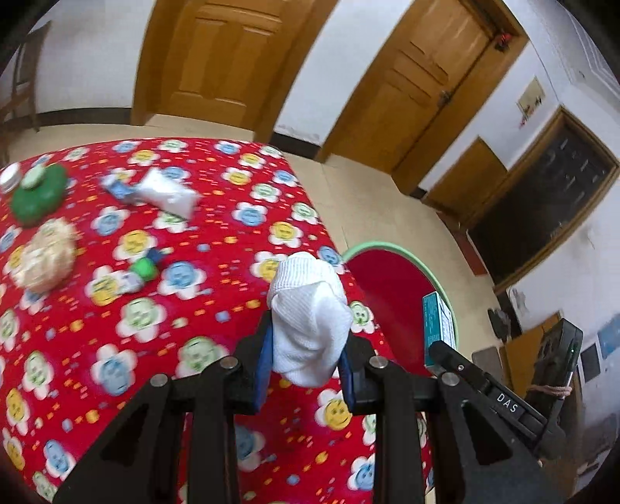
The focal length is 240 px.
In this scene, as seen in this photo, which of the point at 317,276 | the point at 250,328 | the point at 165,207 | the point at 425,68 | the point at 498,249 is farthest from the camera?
the point at 498,249

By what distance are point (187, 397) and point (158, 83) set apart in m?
1.806

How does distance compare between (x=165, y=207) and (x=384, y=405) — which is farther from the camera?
(x=165, y=207)

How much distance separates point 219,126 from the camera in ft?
4.571

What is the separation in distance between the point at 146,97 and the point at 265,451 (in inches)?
68.77

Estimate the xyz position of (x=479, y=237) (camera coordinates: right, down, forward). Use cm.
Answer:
(192.5, -21.6, 215.3)

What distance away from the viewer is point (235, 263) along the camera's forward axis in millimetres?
217

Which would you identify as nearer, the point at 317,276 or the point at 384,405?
the point at 384,405

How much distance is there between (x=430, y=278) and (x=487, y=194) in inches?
97.06

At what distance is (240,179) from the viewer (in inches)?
11.58

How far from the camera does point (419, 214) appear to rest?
6.177 ft

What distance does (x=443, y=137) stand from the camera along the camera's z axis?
1.573 meters

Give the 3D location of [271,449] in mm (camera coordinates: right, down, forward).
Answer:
(-26, 142, 131)

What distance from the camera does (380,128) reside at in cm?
166.6

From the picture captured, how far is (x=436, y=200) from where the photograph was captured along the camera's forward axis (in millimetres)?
2077

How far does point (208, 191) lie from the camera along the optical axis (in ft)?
0.849

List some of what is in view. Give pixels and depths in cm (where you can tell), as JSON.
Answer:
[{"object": "green lid", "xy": [37, 196]}, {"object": "white packet", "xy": [166, 192], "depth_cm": 20.1}, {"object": "small green-capped bottle", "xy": [135, 275], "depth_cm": 15.2}, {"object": "table", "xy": [116, 310], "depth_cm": 14.0}]
